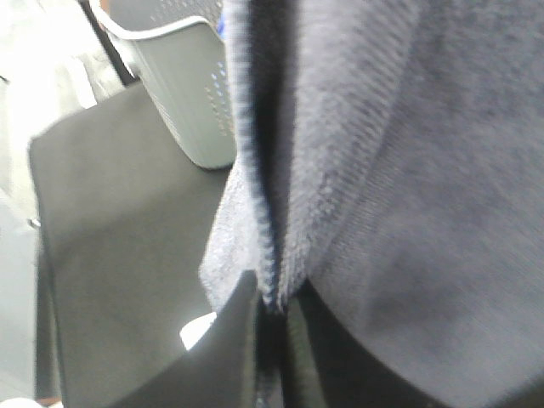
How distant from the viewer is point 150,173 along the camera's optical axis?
0.578 m

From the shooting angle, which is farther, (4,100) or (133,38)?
(4,100)

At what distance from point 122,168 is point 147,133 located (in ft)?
0.249

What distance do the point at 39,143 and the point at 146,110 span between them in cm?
18.0

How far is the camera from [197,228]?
0.490 m

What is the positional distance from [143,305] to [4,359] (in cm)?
63.5

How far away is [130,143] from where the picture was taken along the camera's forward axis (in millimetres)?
635

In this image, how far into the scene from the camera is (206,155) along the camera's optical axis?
52.9 centimetres

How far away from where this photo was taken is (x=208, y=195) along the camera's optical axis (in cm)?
52.4

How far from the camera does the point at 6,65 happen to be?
10.092ft

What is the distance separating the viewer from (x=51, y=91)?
8.664ft

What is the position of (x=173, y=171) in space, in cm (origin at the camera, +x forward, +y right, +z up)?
(57.0, -13.2, 2.4)

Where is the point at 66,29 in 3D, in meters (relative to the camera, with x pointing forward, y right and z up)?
(3.281, -1.569, 1.223)

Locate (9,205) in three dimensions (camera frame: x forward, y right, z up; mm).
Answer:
(1324, -809, -49)

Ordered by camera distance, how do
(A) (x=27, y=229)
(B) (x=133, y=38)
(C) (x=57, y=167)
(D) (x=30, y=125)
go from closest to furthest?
(B) (x=133, y=38), (C) (x=57, y=167), (A) (x=27, y=229), (D) (x=30, y=125)

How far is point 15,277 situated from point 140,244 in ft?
2.508

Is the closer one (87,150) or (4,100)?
(87,150)

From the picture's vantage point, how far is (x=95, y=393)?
1.248 ft

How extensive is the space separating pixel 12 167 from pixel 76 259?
1.954 m

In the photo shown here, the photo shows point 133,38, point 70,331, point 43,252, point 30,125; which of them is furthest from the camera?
point 30,125

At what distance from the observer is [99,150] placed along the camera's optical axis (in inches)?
25.17

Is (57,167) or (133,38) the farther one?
(57,167)

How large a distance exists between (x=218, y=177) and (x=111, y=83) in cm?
226.8
